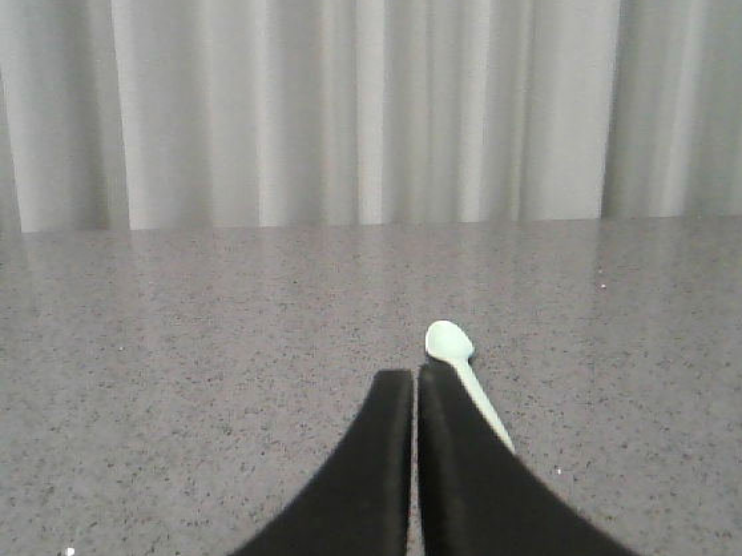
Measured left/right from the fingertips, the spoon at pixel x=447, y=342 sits 0.029 m to the right.
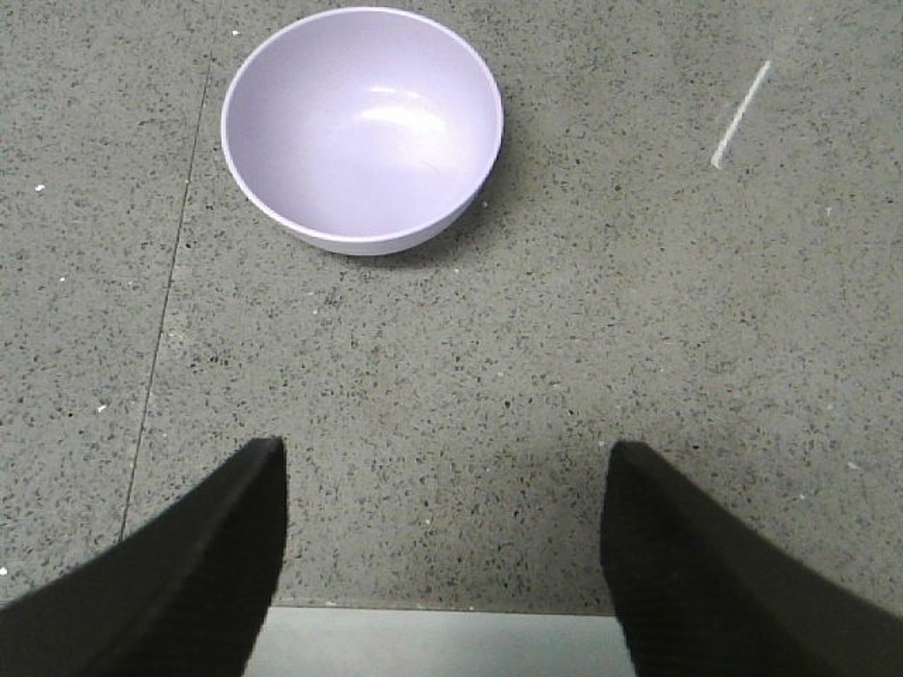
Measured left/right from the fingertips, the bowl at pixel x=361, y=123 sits 0.045 m to the left.
